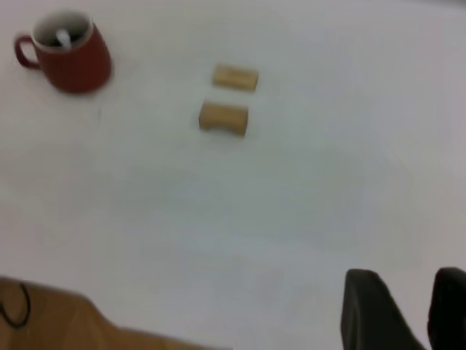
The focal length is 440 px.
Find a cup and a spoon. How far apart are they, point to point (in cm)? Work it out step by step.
Cup: at (69, 64), depth ≈ 57.7 cm
Spoon: at (63, 36), depth ≈ 59.8 cm
Gap in the image plane ≈ 4.5 cm
Depth gap = 59.8 - 57.7 = 2.1 cm
Straight-line distance = sqrt(gap in the image plane^2 + depth gap^2) = sqrt(4.5^2 + 2.1^2) = 5.0 cm
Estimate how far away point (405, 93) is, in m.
0.640
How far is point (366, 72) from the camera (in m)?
0.662
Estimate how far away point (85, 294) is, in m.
0.487
